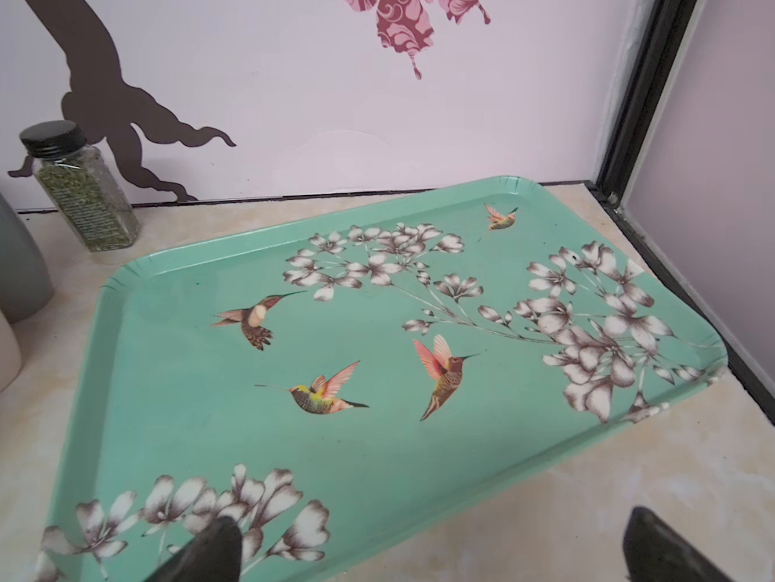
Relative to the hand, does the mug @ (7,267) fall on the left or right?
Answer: Left.
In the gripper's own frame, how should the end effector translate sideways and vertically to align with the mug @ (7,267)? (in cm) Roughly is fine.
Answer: Left: 32 centimeters, down: 2 centimeters.
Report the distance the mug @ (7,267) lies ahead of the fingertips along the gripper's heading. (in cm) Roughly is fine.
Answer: 23 centimeters.
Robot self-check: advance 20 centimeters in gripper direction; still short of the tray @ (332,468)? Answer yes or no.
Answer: No.
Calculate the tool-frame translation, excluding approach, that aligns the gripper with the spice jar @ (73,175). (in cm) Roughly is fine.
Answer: Left: 31 centimeters, up: 3 centimeters.
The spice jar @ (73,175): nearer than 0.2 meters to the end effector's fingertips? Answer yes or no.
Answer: No.
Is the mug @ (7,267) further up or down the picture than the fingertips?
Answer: Up.
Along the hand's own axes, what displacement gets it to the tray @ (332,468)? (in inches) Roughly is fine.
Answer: Left: 2 inches, down: 4 inches, forward: 5 inches.
